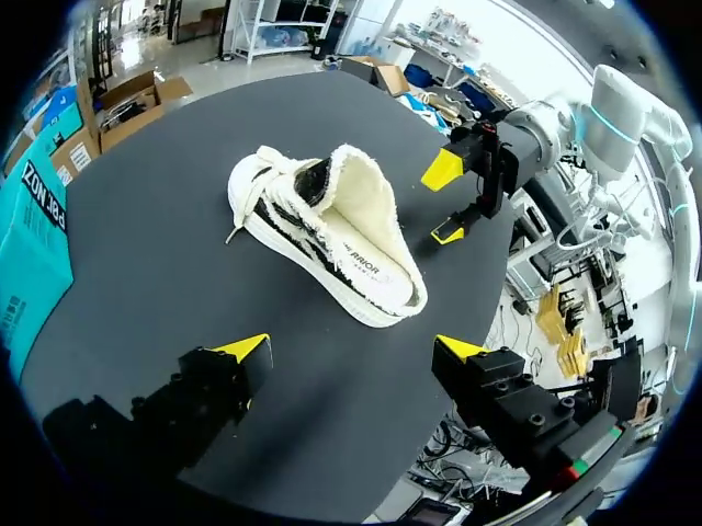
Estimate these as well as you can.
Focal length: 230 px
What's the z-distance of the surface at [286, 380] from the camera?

Maybe 19.5 cm.

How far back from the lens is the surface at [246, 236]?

About 24.3 cm from the camera.

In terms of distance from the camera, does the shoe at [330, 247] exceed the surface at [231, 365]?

Yep

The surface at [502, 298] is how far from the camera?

Close to 149.7 cm.

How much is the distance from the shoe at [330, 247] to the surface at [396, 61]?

That's roughly 356.7 cm.

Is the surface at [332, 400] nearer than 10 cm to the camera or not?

Nope

